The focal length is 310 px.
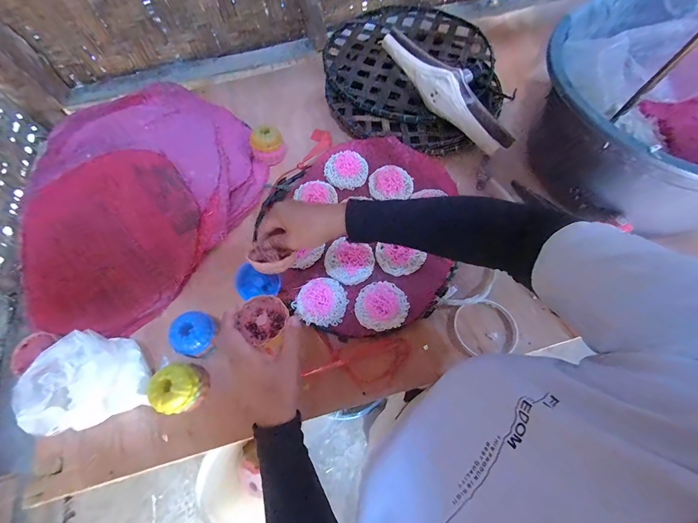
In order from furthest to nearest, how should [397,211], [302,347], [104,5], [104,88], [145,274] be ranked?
[104,88]
[104,5]
[145,274]
[302,347]
[397,211]

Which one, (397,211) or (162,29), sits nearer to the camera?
(397,211)

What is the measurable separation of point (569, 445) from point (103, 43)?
1.127 meters

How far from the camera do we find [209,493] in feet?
2.532

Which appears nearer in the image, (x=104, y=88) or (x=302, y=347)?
(x=302, y=347)

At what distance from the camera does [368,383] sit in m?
0.427

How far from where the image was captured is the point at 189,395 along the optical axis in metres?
0.392

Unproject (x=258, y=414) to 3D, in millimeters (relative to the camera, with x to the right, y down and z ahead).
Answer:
(-97, 164, 327)

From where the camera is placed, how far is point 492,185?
529mm

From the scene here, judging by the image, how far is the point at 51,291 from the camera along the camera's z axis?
0.481 meters

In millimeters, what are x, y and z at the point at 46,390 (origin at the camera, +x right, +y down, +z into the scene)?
(-378, 162, 381)

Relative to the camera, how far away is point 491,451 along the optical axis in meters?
0.241

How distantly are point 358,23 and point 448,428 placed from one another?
0.823 meters

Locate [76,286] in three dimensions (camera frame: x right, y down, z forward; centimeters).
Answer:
(-43.2, 3.9, 48.4)

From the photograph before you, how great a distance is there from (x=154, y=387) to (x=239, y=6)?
0.880 metres

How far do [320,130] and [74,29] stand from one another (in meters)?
0.645

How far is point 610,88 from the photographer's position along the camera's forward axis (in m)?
0.437

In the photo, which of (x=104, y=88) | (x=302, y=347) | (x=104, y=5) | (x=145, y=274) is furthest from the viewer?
(x=104, y=88)

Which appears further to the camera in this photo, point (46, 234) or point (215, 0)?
point (215, 0)

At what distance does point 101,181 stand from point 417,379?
64.5cm

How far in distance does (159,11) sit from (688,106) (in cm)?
105.6

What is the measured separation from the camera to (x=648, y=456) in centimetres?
16.1

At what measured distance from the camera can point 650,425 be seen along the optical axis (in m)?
0.168
